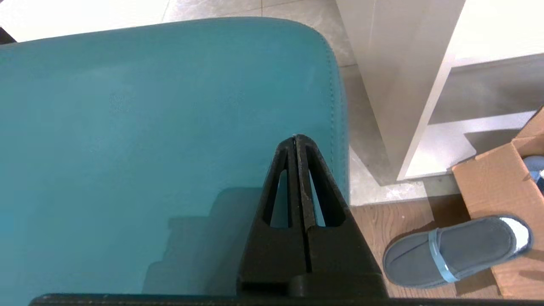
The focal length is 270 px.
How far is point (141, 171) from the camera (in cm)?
18.0
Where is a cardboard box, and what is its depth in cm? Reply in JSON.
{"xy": [497, 182], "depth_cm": 55.9}
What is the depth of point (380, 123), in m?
0.857
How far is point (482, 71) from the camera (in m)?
0.818
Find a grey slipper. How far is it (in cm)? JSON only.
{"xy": [457, 251], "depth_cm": 54.1}
